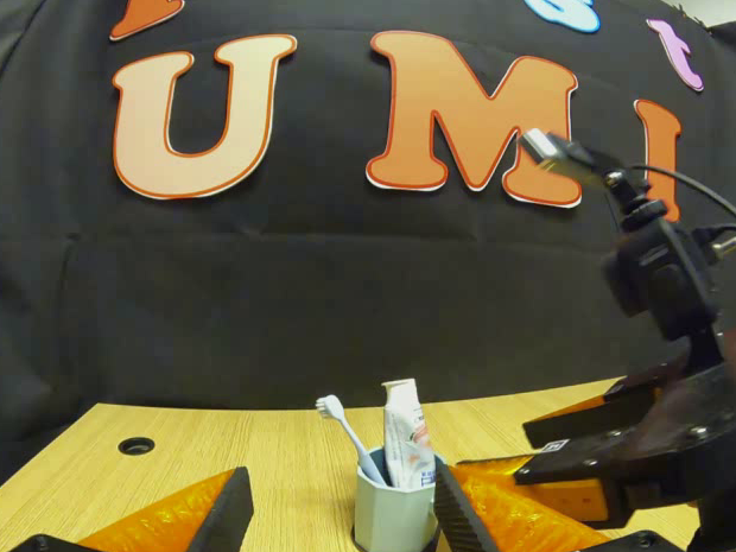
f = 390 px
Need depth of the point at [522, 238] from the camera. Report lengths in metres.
0.612 m
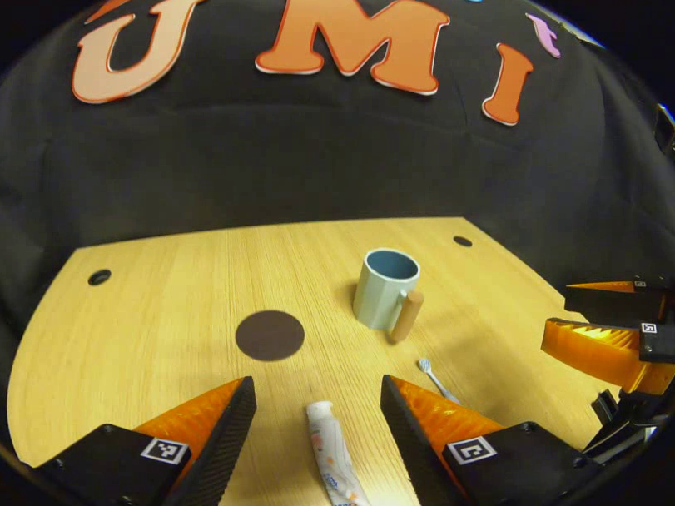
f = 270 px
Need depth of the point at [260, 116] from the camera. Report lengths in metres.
0.427 m
